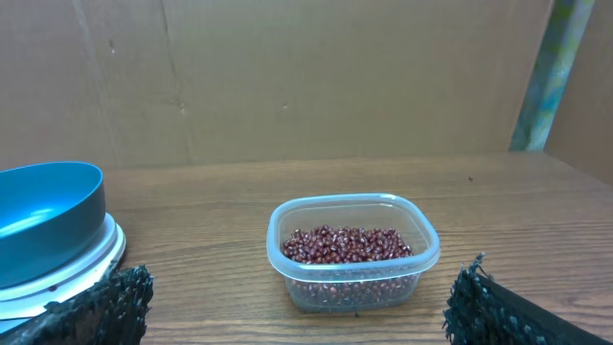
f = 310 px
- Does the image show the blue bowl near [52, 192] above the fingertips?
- yes
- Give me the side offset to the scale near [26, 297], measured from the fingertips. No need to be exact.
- 26cm to the left
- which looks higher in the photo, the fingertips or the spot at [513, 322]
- the fingertips
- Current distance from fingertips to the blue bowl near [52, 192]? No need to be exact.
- ~43cm
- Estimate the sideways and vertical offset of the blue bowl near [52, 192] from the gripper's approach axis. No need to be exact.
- 32cm to the left / 11cm down
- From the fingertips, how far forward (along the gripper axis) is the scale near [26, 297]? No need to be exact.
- ~14cm
